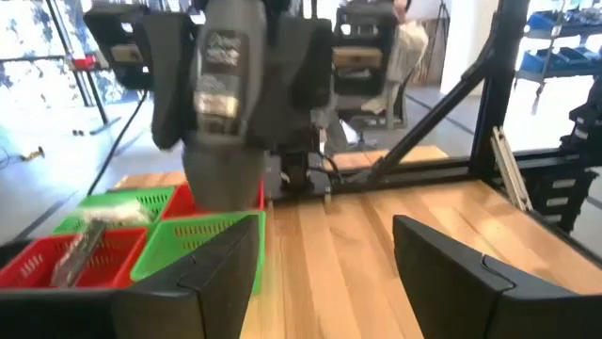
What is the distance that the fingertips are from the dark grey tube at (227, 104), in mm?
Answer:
80 mm
